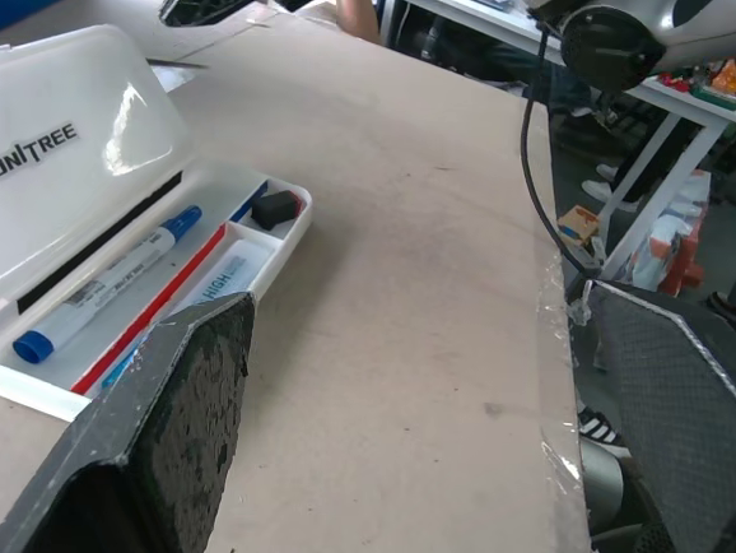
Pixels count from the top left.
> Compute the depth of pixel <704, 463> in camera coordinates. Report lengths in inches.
It's 2.6 inches away.
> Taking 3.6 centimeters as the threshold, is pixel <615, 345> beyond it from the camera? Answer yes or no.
Yes
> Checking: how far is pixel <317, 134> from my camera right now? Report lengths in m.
It's 0.409 meters away.
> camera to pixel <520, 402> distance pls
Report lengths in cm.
It's about 25.5 centimeters away.
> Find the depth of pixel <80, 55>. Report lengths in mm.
About 245 millimeters.
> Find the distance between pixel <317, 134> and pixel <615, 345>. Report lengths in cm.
That's roughly 35.7 centimeters.
